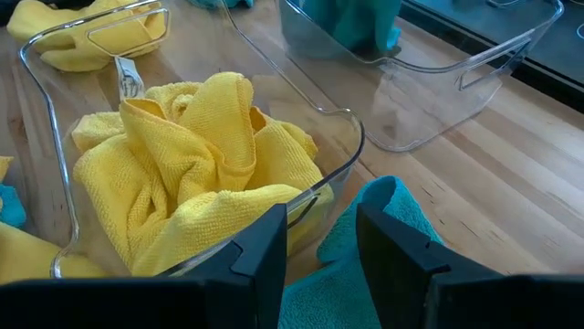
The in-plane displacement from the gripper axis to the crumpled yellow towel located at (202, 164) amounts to 0.08 m left and 0.02 m down.
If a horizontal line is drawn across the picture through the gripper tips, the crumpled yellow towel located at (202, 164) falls above it.
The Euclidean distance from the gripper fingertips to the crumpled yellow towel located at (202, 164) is 0.14 m.
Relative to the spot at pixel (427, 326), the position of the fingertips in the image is higher.
